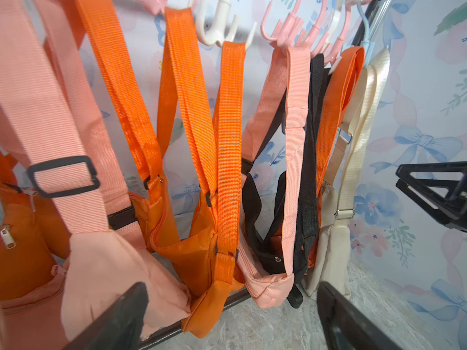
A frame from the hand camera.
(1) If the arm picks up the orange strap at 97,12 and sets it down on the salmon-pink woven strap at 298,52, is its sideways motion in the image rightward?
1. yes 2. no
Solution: 1
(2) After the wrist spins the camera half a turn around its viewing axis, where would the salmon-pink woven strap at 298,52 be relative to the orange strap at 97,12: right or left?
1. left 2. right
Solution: 1
